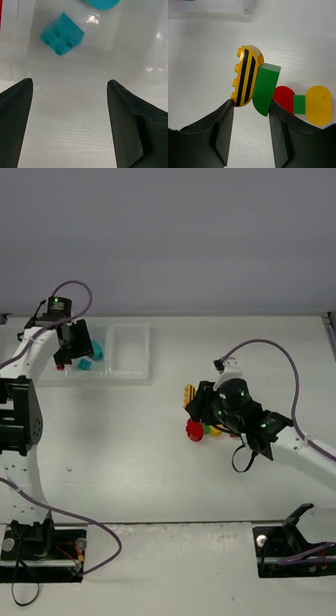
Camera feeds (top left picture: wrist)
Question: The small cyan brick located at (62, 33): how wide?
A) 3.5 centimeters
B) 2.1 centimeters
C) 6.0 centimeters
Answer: A)

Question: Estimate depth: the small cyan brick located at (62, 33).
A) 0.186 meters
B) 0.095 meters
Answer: A)

